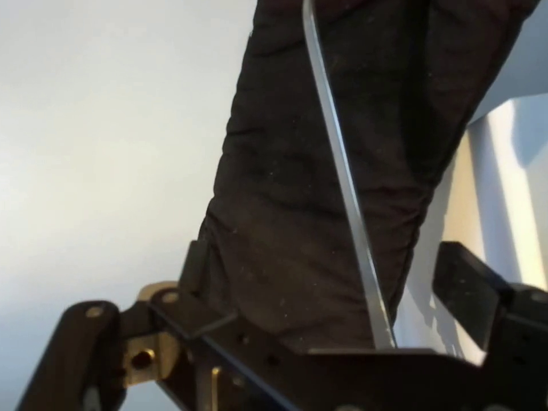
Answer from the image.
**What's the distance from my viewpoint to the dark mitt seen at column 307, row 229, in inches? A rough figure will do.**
Around 10 in

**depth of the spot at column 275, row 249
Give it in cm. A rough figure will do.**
Around 26 cm

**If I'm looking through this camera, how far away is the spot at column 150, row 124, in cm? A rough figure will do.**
Around 53 cm

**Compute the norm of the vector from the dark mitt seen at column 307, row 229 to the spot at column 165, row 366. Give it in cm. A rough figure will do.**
Around 15 cm

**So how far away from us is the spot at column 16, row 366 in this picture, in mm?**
Around 520 mm

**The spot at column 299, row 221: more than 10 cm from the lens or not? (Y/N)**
Y

